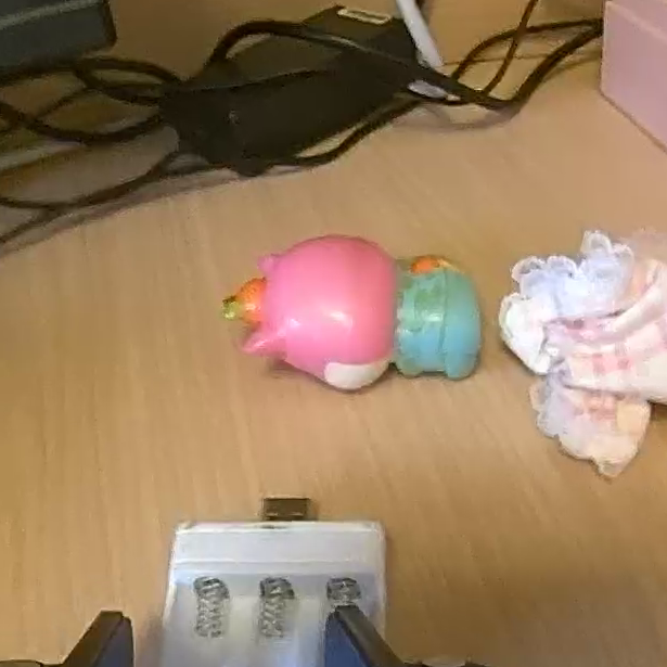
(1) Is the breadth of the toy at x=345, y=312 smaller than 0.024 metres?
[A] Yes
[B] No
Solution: [B] No
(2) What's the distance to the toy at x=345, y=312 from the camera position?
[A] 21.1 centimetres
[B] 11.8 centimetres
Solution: [A] 21.1 centimetres
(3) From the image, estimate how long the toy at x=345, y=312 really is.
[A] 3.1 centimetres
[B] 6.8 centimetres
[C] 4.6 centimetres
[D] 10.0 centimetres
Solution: [B] 6.8 centimetres
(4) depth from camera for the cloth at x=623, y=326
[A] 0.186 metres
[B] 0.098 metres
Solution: [A] 0.186 metres
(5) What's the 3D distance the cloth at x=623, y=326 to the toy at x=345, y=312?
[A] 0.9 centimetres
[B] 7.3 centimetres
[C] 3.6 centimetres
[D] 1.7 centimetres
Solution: [B] 7.3 centimetres
